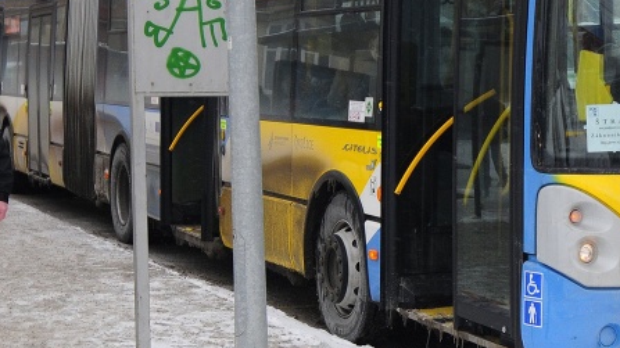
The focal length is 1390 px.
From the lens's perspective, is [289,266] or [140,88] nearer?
[140,88]

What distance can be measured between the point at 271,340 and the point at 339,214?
1.10 m

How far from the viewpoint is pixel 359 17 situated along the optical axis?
8.67 meters

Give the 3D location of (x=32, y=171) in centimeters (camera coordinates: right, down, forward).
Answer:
(-365, -4, 1869)

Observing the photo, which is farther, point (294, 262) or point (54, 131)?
point (54, 131)

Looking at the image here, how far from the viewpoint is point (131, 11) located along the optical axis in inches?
312

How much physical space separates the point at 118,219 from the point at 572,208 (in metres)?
8.36

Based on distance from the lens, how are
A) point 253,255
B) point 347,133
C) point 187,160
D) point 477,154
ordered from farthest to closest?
1. point 187,160
2. point 347,133
3. point 477,154
4. point 253,255

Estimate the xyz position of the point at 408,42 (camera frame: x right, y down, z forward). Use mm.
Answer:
(580, -777, 8182)

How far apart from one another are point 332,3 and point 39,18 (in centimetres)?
960

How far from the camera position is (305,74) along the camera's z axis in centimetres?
953

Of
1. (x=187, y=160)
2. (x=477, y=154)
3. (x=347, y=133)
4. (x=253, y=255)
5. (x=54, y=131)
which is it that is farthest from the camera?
(x=54, y=131)

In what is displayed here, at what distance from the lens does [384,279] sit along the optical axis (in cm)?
831

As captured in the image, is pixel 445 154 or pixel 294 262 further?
pixel 294 262

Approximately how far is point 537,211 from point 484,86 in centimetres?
92

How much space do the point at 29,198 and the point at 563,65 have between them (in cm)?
1472

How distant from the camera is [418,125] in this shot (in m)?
8.16

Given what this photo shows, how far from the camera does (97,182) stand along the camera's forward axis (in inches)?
603

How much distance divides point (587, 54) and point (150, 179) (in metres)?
7.18

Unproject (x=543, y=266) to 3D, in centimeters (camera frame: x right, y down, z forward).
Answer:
(113, 45, 671)

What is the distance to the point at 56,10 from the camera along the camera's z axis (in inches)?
667

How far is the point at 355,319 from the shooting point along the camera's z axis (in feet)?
28.7

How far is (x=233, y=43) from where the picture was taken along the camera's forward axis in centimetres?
607
